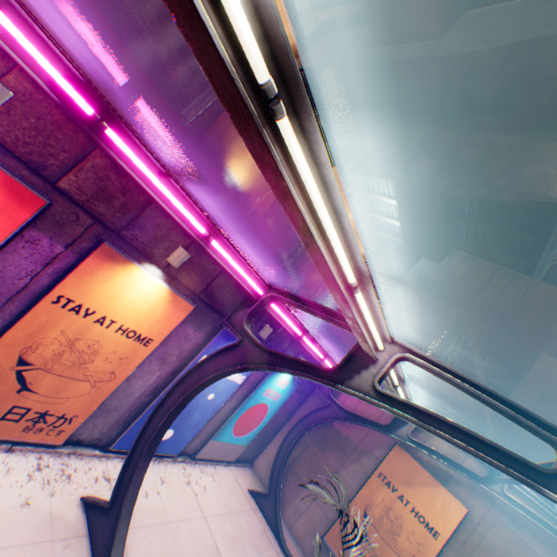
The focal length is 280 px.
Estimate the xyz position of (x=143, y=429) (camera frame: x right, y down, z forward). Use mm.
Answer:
(-3098, 3456, 6375)

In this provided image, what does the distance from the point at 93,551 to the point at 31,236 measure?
239 inches

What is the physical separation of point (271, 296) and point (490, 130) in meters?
6.68

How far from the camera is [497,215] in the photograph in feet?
39.7

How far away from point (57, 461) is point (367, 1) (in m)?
14.1

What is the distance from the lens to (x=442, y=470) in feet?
34.1

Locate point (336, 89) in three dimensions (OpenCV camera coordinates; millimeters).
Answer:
(2021, -6611, 9727)

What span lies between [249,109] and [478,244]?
16031mm

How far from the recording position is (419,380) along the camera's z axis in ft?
40.3

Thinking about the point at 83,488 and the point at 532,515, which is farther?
the point at 532,515

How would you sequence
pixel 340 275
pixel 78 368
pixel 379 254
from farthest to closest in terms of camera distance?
pixel 379 254, pixel 78 368, pixel 340 275

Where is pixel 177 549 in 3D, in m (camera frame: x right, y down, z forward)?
(-2.48, 6.64, 6.82)

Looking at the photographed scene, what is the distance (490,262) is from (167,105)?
1636cm

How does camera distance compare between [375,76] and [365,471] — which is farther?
[365,471]

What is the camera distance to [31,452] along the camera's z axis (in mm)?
6074

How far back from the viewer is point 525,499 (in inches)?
361

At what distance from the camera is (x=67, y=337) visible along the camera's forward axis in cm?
546

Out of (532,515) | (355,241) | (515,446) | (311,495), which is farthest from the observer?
(311,495)

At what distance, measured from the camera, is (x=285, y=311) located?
7973 millimetres

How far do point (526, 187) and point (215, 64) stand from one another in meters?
8.66

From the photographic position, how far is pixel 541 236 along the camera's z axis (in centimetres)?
1106

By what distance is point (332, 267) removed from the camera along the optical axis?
10.2 ft

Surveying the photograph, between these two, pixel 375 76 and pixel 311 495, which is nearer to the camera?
pixel 375 76
